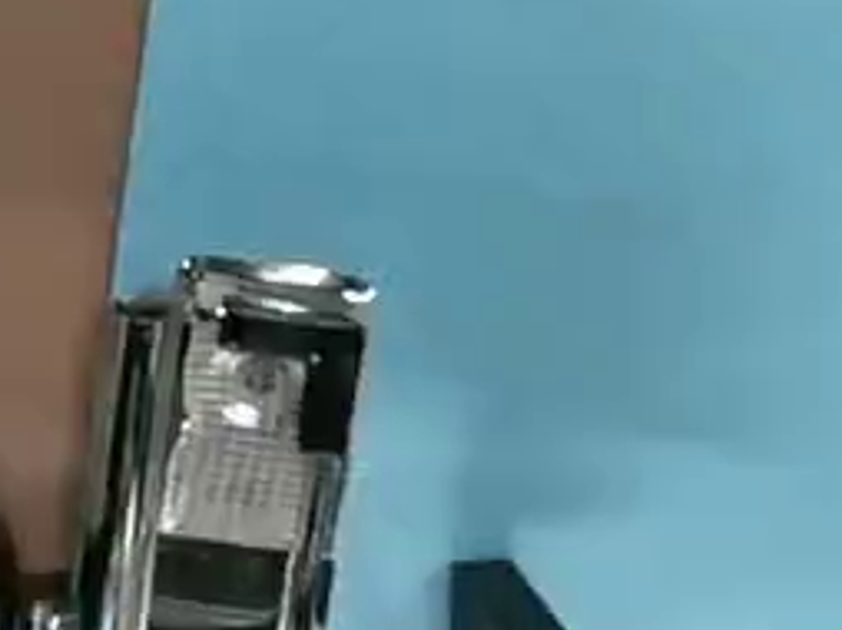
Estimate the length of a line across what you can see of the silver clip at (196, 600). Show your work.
Real size ~ 2.8 cm
Edge pixels: (78, 582), (323, 621)
Size in pixels = sqrt((323 - 78)**2 + (621 - 582)**2) = 248 px
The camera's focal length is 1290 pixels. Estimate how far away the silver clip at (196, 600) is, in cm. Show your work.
Depth = focal length * real size / size in pixels = 1290 * 2.8 / 248 = 14.6 cm
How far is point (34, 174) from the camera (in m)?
0.145
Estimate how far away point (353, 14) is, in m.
0.142
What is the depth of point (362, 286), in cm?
14.5
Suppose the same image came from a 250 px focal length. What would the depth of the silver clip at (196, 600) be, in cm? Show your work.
Depth = focal length * real size / size in pixels = 250 * 2.8 / 248 = 2.8 cm
